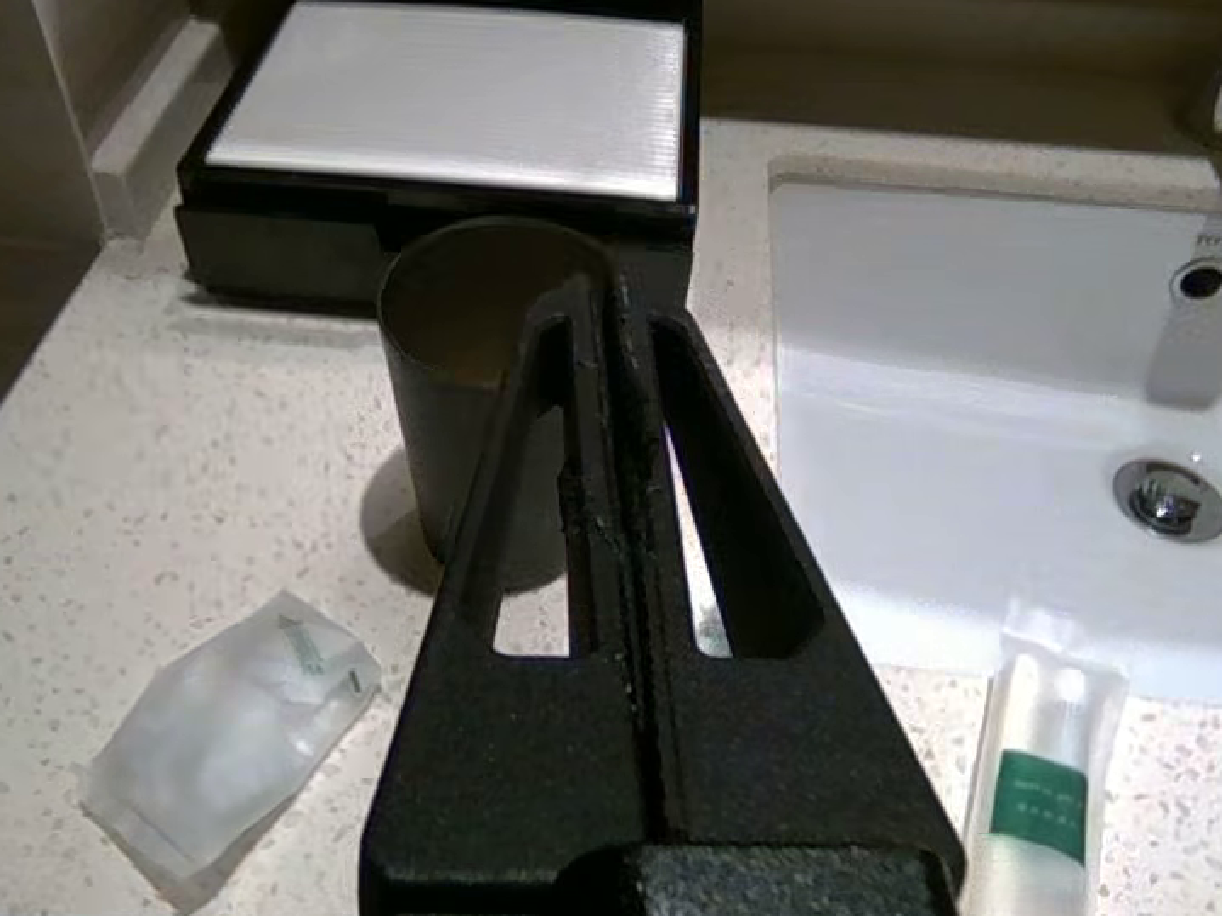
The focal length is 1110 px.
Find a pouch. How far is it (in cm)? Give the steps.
Pixel: (230, 748)
Edge pixels: (127, 853), (325, 616)
Span in pixels = sqrt((325 - 127)**2 + (853 - 616)**2) = 309 px
Physical span ~ 8.9 cm
Distance from the camera = focal length * physical span / span in pixels = 1110 * 8.9 / 309 = 32.0 cm
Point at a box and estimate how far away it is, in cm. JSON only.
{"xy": [442, 101], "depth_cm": 48.2}
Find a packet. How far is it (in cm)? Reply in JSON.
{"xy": [1035, 799], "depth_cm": 31.5}
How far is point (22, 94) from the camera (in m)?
0.469
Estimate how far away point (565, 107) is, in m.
0.479
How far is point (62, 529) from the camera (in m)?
0.403
